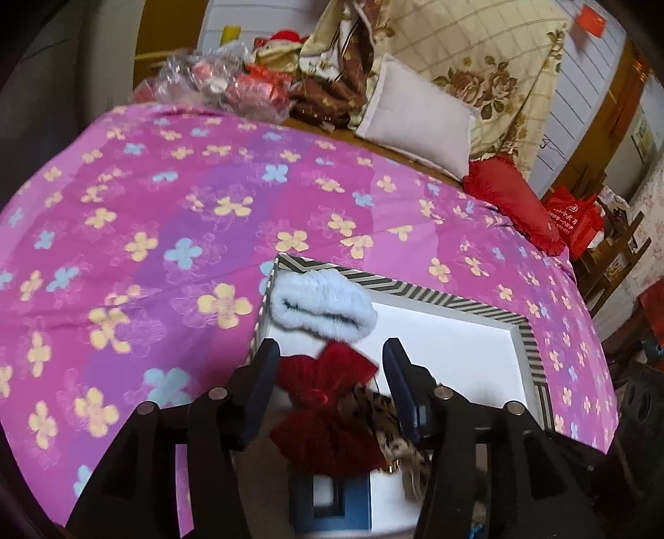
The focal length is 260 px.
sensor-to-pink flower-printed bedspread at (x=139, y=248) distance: 8.1 inches.
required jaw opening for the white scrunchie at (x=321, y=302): 2.1 inches.
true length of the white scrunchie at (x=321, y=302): 3.4 inches.
